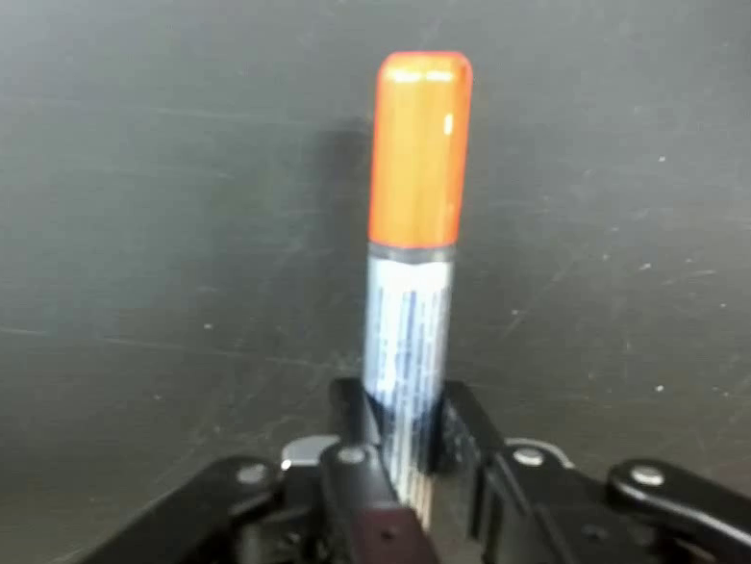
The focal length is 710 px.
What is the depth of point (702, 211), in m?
0.192
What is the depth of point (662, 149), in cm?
18.6
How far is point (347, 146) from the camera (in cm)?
18.7
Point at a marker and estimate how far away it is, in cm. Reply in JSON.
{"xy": [424, 80], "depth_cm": 13.4}
